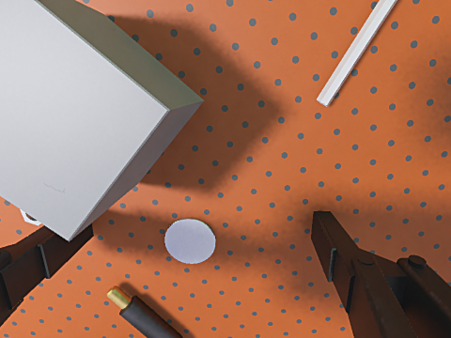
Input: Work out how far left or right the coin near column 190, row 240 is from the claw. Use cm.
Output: It comes to 0.6 centimetres to the left.
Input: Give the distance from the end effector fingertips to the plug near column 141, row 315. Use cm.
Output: I'd put it at 5.3 centimetres.
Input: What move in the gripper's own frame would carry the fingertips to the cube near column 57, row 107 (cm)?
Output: I'd say 2.3 centimetres to the left, 5.3 centimetres up and 4.3 centimetres back.
